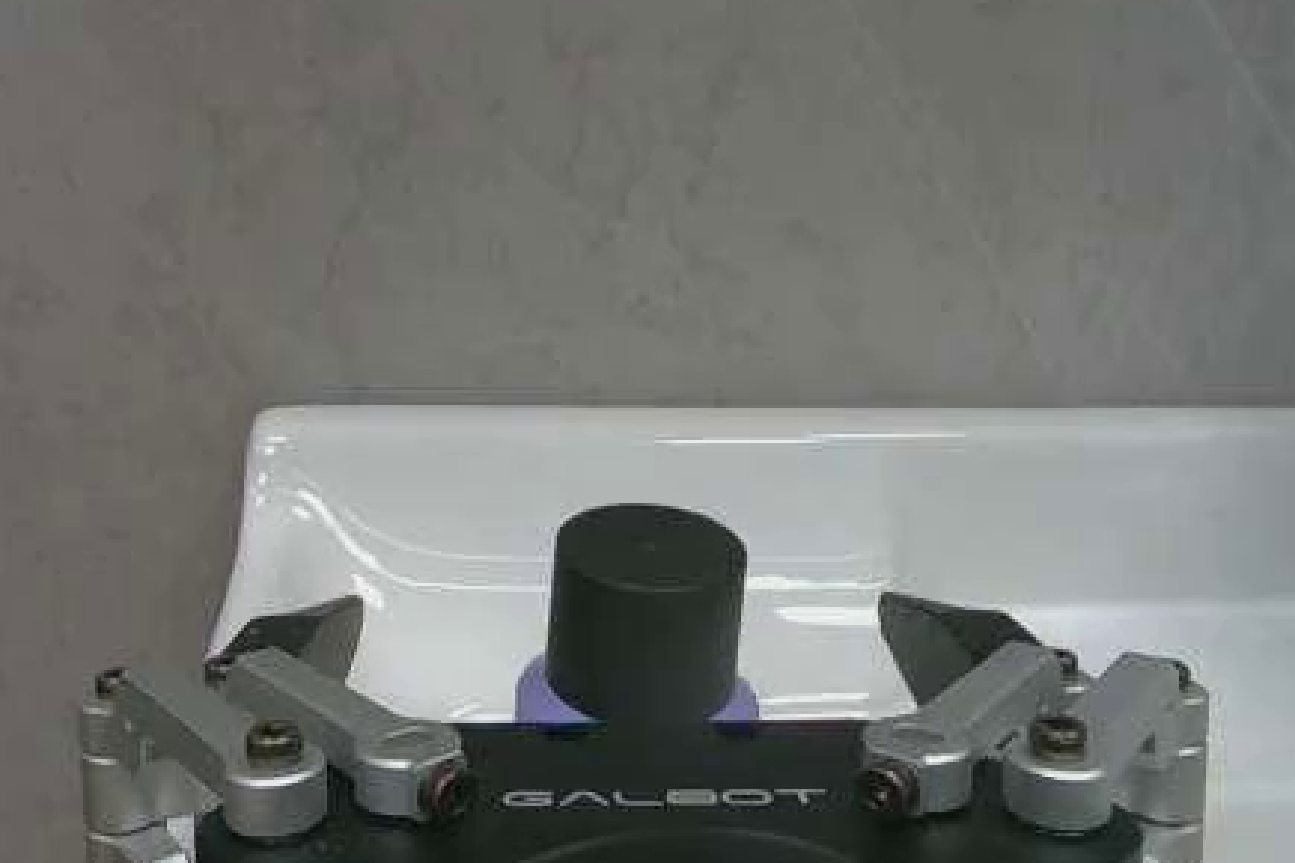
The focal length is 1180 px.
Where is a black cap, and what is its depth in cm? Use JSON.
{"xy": [650, 599], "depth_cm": 19.2}
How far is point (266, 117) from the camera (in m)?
0.369
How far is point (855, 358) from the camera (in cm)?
41.4
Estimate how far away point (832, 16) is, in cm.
37.4
